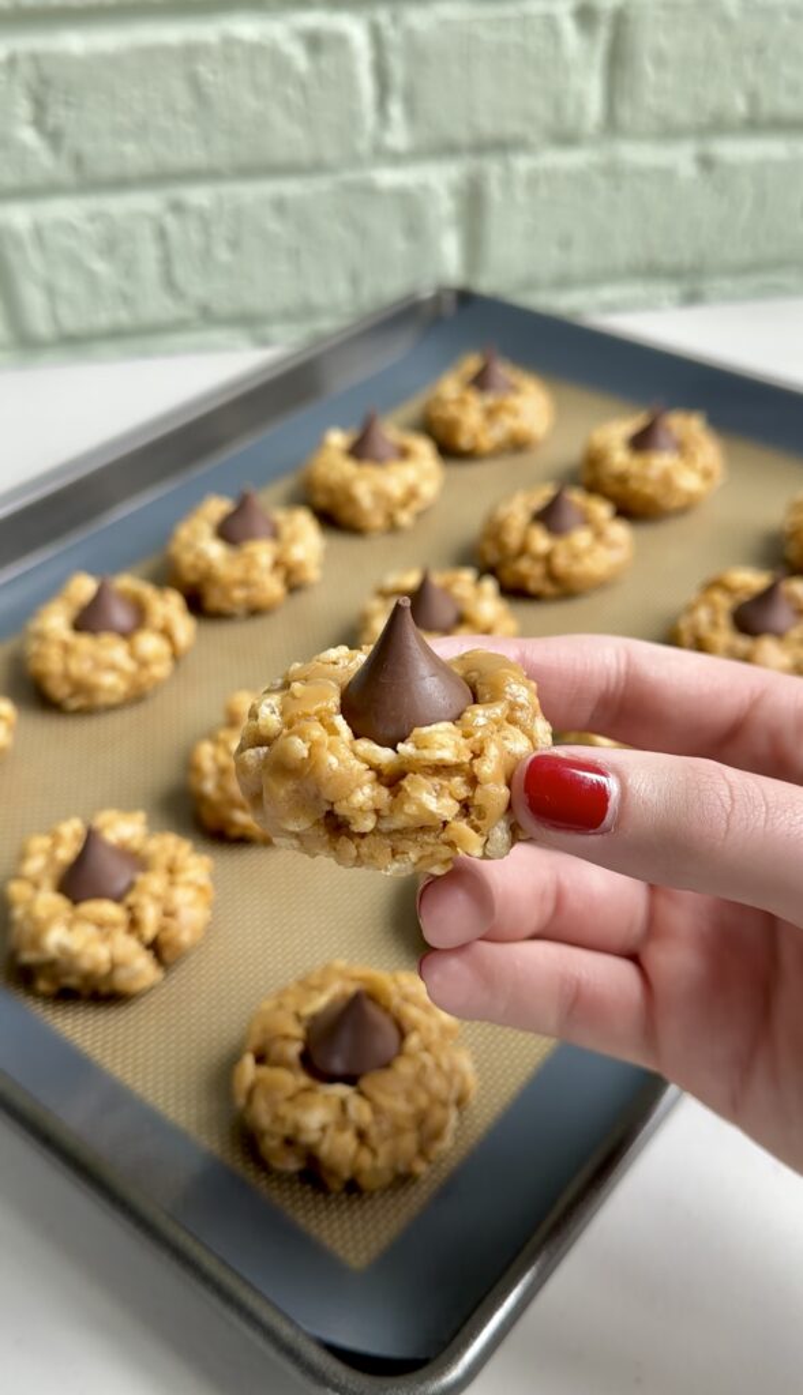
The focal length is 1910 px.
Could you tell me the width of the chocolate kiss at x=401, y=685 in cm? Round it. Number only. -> 2
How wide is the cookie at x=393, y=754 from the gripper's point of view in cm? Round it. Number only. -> 5
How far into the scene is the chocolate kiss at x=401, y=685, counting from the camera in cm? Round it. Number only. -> 29
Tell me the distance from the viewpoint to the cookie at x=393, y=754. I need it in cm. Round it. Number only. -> 29
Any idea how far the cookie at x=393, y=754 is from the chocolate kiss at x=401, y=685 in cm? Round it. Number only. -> 1
